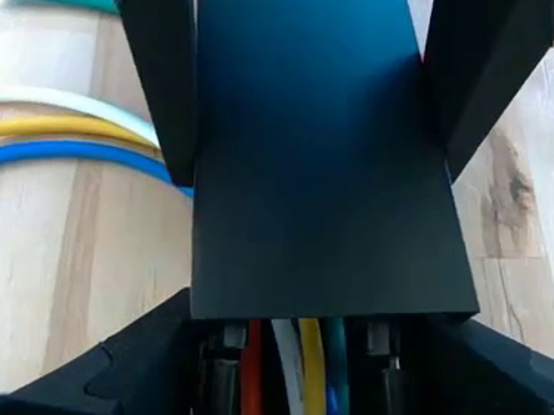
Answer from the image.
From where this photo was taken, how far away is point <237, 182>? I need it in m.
0.095 meters
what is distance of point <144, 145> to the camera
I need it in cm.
15.2 centimeters
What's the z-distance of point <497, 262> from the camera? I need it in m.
0.152 meters
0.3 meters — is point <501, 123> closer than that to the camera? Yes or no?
yes
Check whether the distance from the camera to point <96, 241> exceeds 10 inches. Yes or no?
no
